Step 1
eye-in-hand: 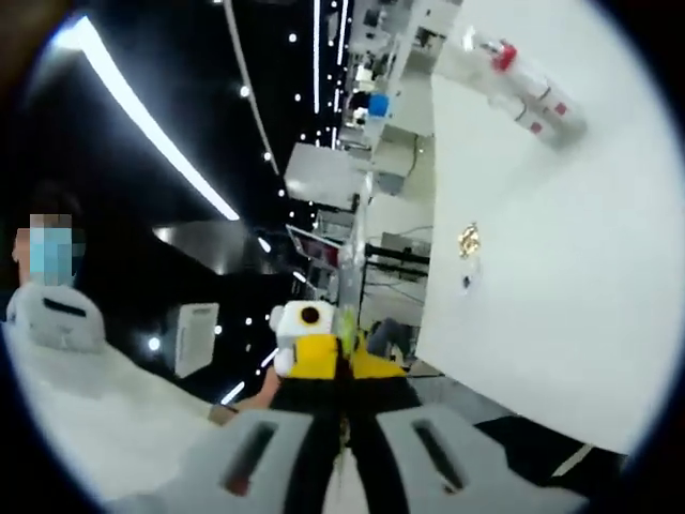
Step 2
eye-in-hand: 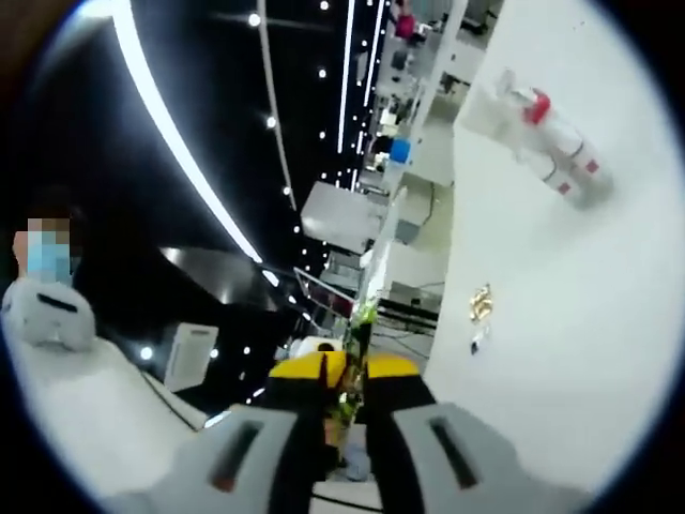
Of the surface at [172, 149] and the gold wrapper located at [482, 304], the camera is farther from the surface at [172, 149].
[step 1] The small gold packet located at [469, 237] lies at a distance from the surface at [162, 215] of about 8.6 ft.
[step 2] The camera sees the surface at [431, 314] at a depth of 2.7 ft.
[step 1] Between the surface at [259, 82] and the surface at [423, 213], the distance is 10.6 ft.
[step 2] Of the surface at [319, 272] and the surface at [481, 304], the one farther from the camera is the surface at [319, 272].
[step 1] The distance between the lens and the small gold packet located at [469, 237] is 1.3 ft.
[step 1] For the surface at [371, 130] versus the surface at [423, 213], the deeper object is the surface at [371, 130].
